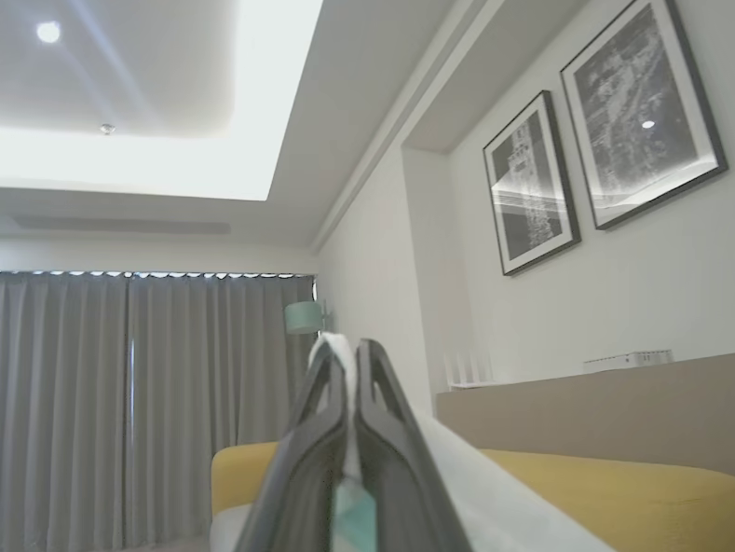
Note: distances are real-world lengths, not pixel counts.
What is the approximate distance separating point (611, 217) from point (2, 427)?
3.90 metres

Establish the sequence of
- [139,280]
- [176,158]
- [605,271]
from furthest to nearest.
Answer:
[139,280] > [176,158] > [605,271]

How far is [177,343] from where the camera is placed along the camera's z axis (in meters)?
3.55

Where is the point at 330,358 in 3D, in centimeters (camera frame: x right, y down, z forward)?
(-0.8, 1.7, 9.4)

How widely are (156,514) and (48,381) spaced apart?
1.27m

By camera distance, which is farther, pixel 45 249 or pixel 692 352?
pixel 45 249

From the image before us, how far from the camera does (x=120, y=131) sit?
2.58m

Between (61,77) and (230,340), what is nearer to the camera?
(61,77)

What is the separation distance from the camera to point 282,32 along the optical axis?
206.7 centimetres

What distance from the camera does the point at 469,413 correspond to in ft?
5.77

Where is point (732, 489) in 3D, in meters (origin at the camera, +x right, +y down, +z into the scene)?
(0.635, 0.369, 0.760)

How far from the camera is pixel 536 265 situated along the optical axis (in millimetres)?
1823

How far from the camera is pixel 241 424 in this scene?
3.52 meters

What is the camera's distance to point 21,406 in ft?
10.06

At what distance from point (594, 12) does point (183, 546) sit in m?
3.65

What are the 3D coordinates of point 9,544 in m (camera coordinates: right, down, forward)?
(-2.447, 1.825, 2.770)

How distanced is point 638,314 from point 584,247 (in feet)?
1.03

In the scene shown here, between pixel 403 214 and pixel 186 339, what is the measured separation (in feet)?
7.24

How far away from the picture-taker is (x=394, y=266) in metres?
2.48

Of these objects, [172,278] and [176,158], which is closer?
[176,158]

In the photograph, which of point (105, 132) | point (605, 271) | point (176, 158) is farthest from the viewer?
point (176, 158)

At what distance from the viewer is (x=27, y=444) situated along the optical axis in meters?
3.00

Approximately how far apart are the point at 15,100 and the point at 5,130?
0.29 metres
